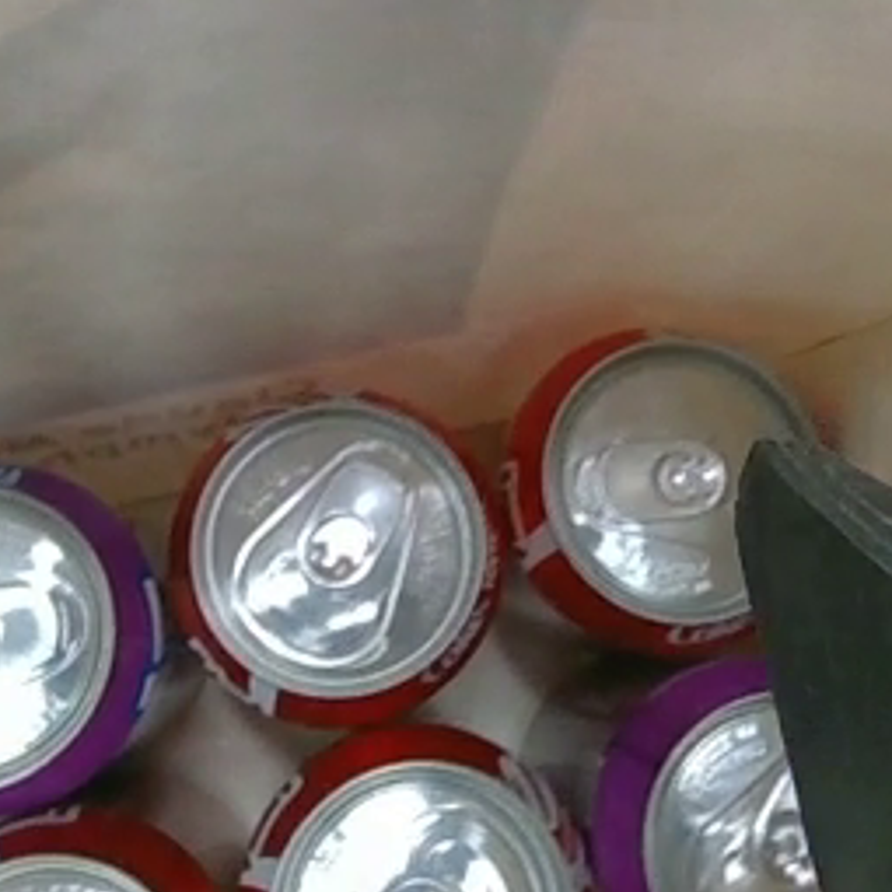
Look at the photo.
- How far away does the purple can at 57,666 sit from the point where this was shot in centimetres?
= 24.6
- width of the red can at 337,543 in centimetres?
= 6.0
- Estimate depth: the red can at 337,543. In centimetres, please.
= 25.2
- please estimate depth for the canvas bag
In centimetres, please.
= 13.2
